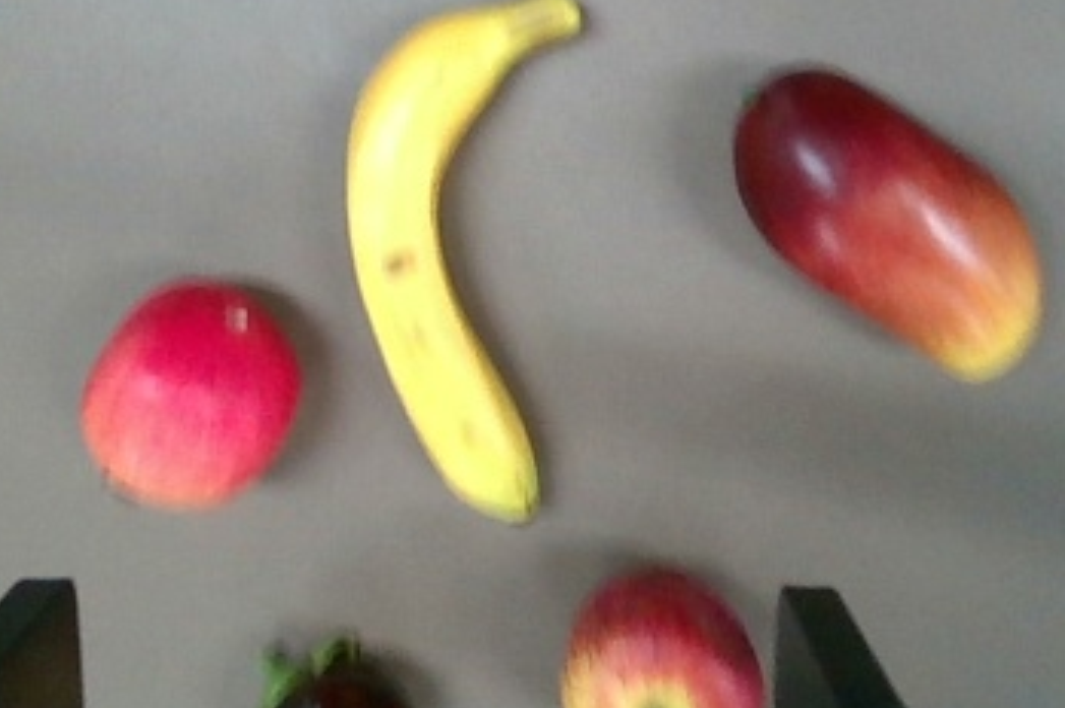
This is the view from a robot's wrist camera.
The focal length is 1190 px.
the red apple at (196, 382) distance to camera (cm):
40
breadth of the red apple at (196, 382) (cm):
7
the banana depth (from camera) (cm):
41
Distance (the banana at (447, 65), the red apple at (196, 382)) (cm):
14
